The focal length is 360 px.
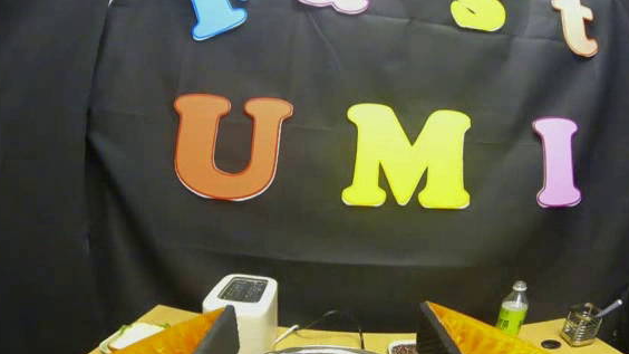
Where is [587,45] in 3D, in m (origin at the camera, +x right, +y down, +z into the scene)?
(0.879, -0.475, 0.831)

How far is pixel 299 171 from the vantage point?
2.922ft

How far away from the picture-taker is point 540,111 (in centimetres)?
86.3

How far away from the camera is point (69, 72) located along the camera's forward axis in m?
0.78

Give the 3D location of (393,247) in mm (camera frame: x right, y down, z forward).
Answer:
(198, 206, 880)

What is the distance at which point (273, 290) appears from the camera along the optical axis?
27.32 inches

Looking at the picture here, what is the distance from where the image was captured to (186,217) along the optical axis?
884mm

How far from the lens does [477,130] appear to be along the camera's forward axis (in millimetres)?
879

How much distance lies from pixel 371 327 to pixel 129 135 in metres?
0.88

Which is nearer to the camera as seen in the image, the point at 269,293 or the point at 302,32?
the point at 269,293

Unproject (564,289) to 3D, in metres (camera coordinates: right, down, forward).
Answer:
(0.741, 0.402, 0.832)

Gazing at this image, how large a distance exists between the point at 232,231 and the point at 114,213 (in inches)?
13.87

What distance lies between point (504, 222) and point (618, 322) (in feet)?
2.07

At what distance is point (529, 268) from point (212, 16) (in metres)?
1.22

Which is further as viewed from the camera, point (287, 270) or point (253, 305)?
point (287, 270)

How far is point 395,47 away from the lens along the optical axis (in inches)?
35.01

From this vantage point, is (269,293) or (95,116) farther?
(95,116)

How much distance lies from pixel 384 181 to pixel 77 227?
857 mm

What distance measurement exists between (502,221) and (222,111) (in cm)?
81.5

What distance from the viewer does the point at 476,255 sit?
0.86 metres

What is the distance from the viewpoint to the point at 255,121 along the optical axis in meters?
0.89
